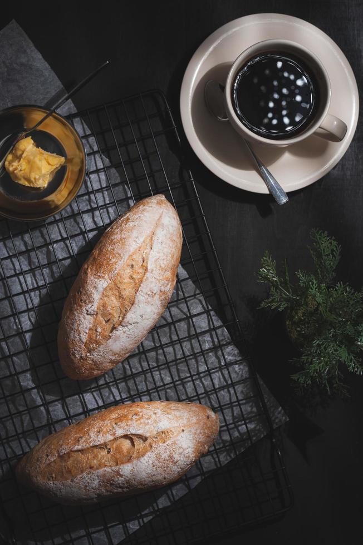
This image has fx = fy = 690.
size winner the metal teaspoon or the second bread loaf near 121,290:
The second bread loaf
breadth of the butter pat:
4.3 cm
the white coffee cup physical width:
8.3 cm
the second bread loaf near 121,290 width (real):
7.5 cm
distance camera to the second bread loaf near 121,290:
55.7 cm
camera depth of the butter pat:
56.6 cm
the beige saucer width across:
15.0 cm
